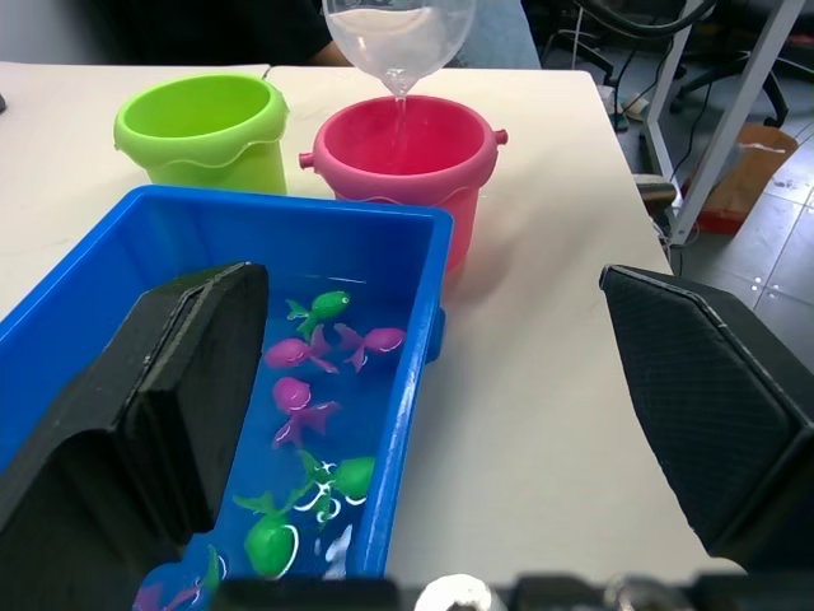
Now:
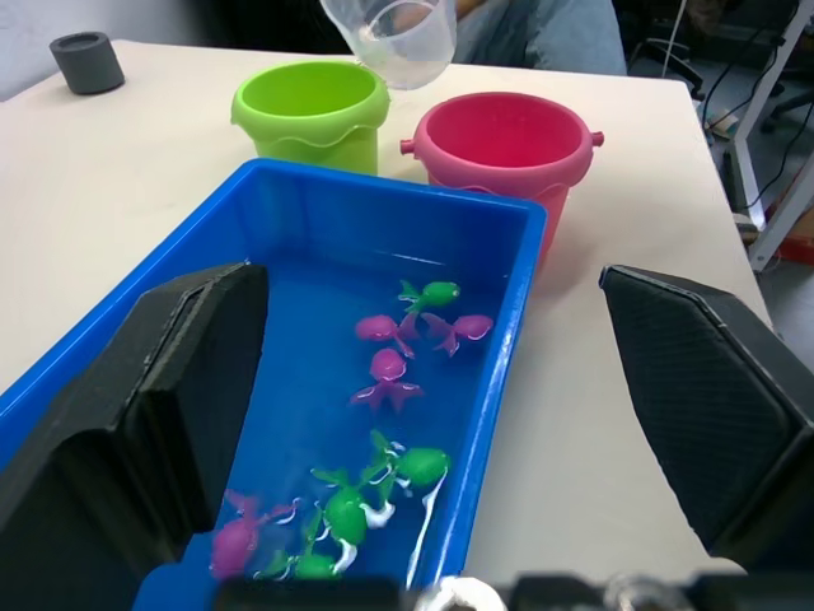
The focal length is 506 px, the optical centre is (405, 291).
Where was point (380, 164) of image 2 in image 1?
[287, 180]
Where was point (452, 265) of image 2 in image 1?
[364, 279]
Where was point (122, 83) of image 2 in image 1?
[4, 109]
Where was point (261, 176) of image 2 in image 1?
[149, 204]
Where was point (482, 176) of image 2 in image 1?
[383, 185]
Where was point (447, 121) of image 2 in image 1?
[345, 131]
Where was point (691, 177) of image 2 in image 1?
[600, 165]
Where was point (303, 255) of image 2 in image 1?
hidden
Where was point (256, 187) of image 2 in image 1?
[145, 217]
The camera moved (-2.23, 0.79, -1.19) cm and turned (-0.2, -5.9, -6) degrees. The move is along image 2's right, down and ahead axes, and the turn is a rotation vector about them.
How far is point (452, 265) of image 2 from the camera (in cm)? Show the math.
In image 1: (364, 279)
Lens distortion: small
With the camera's turn undone = (364, 279) rotated by (0.2, 5.9, 6) degrees = (418, 276)
Parallax in x = 418 - 452 = -34 px
Pixels from centre = 418 - 405 = 13 px
Depth = (focal length * move right - pixels from centre * move ahead) / parallax = (506 * (-2.23) - 13 * (-1.19)) / (-34) = (-1128.38 - (-15.47)) / (-34) = -1112.91 / (-34) = 32.7 cm
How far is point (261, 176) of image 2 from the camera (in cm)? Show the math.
In image 1: (149, 204)
Lens distortion: small
With the camera's turn undone = (149, 204) rotated by (0.2, 5.9, 6) degrees = (221, 184)
Parallax in x = 221 - 261 = -40 px
Pixels from centre = 221 - 405 = -184 px
Depth = (focal length * move right - pixels from centre * move ahead) / parallax = (506 * (-2.23) - (-184) * (-1.19)) / (-40) = (-1128.38 - 218.96) / (-40) = -1347.34 / (-40) = 33.7 cm
